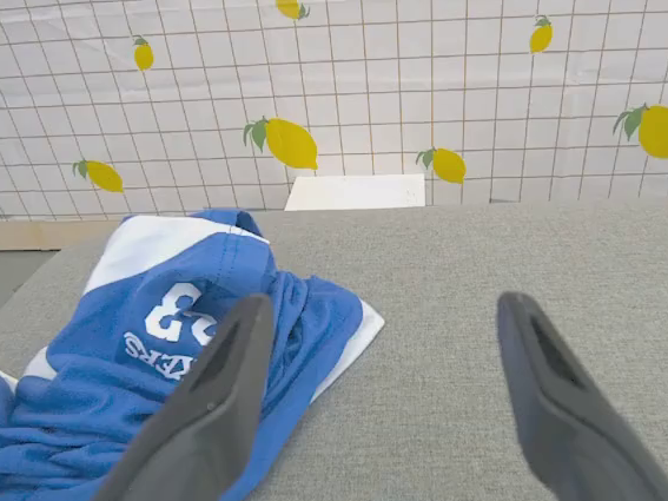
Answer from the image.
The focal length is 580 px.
### Can you tell how far the point at (171, 347) is from the camera?
It's roughly 24.6 cm from the lens.

### Could you check if the garment at pixel (126, 400) is closer to the camera than 34 cm?
yes

### Please tell me whether the point at (282, 252) or the point at (407, 142) is farther from the camera.
The point at (407, 142), I'd say.

